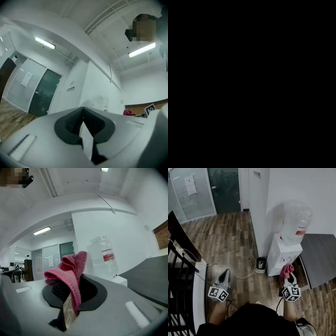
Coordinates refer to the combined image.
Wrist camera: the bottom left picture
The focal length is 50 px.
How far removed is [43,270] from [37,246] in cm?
166.2

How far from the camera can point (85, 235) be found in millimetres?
793

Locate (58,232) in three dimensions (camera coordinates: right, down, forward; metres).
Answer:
(-1.614, -1.233, 2.678)

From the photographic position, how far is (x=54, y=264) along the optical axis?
94.17 inches

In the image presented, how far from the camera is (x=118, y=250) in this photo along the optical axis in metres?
0.772

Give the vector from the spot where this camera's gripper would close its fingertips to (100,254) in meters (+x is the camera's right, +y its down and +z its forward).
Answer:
(0.180, -0.025, 0.359)

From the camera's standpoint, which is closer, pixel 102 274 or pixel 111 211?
pixel 102 274

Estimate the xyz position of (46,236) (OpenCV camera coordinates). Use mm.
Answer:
(-2432, -978, 2573)

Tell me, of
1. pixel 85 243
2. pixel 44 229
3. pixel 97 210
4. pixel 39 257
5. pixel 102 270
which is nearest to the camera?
pixel 102 270

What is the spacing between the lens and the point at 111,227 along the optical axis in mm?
840

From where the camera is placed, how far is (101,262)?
0.461 m

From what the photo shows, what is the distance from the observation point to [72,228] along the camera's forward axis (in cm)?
276.0

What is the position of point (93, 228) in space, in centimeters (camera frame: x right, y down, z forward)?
(18.3, -40.4, 81.8)

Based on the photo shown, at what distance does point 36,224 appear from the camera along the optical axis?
76.6 centimetres

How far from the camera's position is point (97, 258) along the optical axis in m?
0.482

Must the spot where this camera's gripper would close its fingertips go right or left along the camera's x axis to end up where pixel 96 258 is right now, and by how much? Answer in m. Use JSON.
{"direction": "right", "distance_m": 0.149}

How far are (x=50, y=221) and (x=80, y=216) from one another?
0.731 m

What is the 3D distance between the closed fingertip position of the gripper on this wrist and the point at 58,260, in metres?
2.739

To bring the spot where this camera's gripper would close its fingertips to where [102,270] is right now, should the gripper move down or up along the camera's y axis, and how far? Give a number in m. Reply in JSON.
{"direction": "down", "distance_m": 0.131}

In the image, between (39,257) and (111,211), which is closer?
(111,211)

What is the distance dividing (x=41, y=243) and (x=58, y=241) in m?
1.304

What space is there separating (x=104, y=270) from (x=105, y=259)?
0.103 m

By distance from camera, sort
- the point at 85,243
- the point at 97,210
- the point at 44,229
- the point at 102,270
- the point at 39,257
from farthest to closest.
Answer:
1. the point at 39,257
2. the point at 44,229
3. the point at 97,210
4. the point at 85,243
5. the point at 102,270

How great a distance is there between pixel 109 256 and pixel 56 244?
2.834m

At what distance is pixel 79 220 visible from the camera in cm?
84.2

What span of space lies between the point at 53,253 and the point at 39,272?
156.4cm
